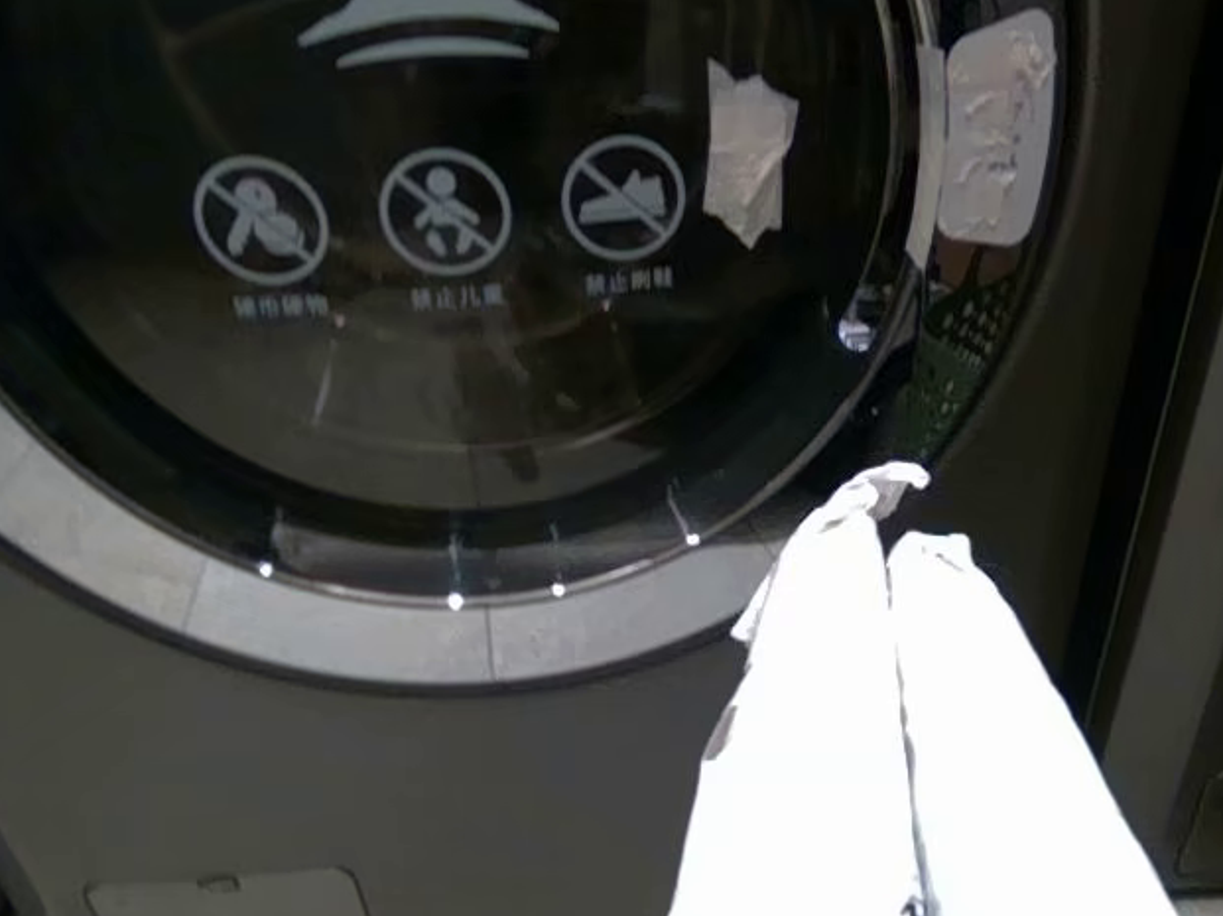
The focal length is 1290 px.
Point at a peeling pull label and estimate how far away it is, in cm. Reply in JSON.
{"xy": [1005, 62], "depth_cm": 54.1}
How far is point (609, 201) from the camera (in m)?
0.559
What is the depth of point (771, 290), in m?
0.604
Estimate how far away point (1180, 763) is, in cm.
85.1
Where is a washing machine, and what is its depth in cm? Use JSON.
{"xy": [296, 282], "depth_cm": 55.9}
